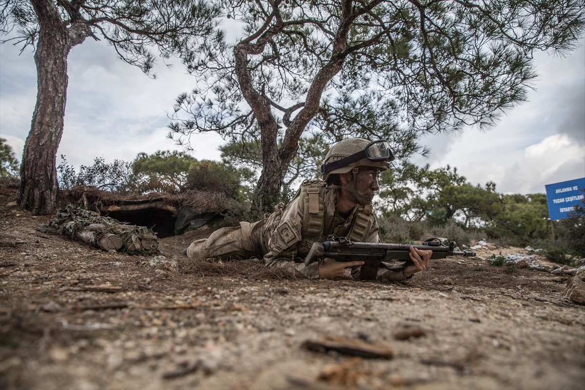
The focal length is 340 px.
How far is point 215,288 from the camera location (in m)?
2.02

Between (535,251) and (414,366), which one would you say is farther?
(535,251)

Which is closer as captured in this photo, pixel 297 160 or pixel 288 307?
pixel 288 307

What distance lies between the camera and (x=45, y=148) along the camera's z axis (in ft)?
17.5

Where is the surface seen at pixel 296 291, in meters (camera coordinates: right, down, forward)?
(0.02, 0.59, 2.04)

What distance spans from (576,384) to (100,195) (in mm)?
7105

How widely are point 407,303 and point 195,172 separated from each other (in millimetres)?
7091

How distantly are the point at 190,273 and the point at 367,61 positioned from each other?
6.00 m

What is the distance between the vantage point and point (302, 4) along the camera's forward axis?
682 centimetres

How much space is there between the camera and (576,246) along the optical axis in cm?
749

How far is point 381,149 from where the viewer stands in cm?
311

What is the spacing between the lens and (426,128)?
665cm

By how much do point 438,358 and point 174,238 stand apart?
20.7 ft

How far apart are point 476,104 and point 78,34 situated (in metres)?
7.13

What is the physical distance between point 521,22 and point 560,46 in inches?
23.7

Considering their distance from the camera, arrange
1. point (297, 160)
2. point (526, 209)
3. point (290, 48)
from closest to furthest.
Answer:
point (290, 48) < point (297, 160) < point (526, 209)

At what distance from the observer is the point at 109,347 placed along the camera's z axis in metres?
0.98

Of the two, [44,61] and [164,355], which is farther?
[44,61]

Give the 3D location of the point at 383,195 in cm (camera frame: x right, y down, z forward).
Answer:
(433, 1, 1602)

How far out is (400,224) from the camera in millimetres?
9586

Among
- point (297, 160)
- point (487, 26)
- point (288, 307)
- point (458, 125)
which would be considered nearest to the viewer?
point (288, 307)

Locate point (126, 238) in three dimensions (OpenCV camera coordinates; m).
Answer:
(-2.09, 0.55, 4.25)

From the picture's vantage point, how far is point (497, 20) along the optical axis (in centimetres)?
494
